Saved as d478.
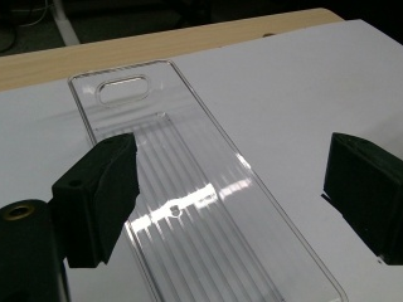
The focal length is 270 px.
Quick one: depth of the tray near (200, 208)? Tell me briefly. It's 26.2 cm away.
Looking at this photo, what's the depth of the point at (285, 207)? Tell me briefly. 27.6 cm, roughly.
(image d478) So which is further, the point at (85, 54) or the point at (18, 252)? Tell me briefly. The point at (85, 54) is the farther one.
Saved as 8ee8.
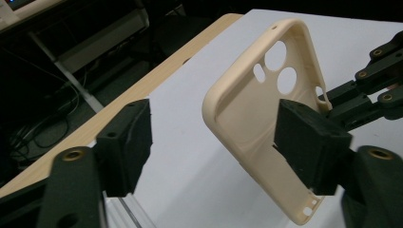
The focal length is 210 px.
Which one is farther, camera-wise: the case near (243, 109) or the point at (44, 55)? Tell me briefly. The point at (44, 55).
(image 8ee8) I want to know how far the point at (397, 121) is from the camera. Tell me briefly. The depth is 27.4 cm.
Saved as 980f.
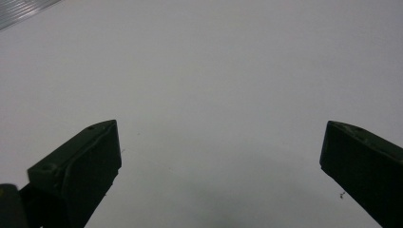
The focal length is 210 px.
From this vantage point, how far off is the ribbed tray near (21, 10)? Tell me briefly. It's about 32.4 cm away.
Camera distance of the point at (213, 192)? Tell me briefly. 14.2 cm.
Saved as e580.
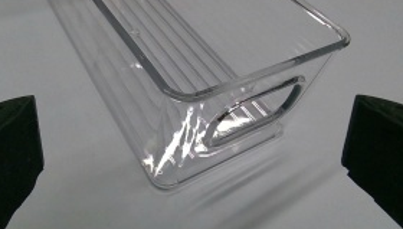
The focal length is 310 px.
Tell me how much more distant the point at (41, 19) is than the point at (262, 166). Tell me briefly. The gap is 4.8 cm.
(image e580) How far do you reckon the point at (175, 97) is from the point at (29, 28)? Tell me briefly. Roughly 17.7 cm.
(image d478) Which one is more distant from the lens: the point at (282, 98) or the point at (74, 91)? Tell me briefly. The point at (282, 98) is further away.
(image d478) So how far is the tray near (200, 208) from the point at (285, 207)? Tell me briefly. roughly 8.7 cm
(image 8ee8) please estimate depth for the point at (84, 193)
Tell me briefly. Looks like 5.2 cm.
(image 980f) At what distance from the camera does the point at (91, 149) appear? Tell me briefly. It's 6.7 cm away.
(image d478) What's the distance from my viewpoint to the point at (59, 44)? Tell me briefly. It's roughly 138.5 cm from the lens.
